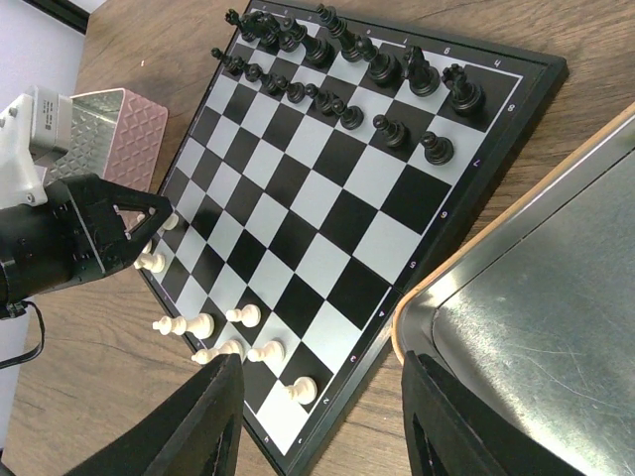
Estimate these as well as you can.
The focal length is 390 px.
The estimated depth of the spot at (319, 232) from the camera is 25.5 centimetres.
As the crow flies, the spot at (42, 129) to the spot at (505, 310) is 30.2 centimetres.
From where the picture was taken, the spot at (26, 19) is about 64.0 centimetres away.
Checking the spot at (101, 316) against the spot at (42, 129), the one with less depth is the spot at (42, 129).
